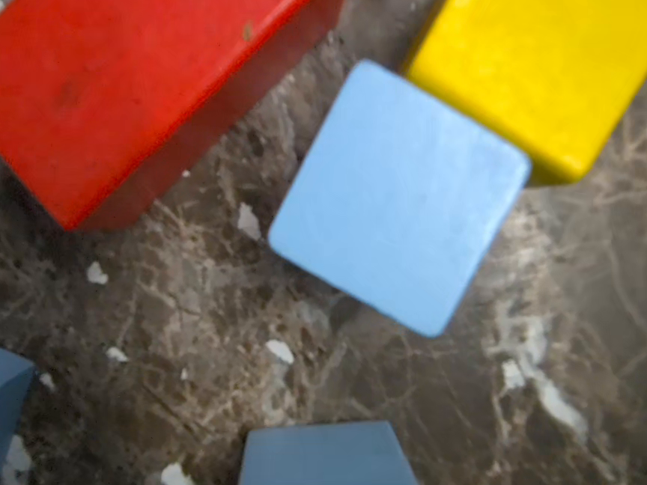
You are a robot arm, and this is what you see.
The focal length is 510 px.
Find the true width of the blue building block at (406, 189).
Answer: About 30 mm across.
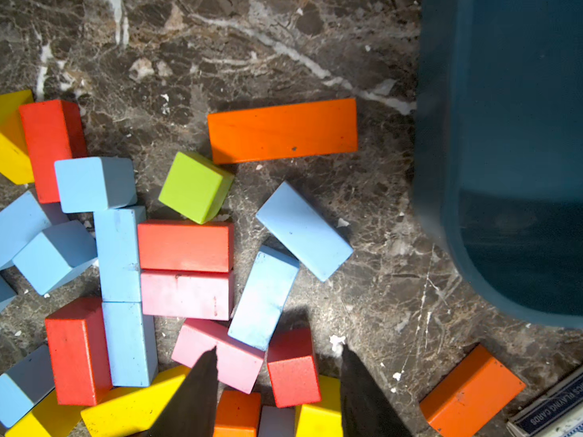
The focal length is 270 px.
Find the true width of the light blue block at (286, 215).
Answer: About 28 mm across.
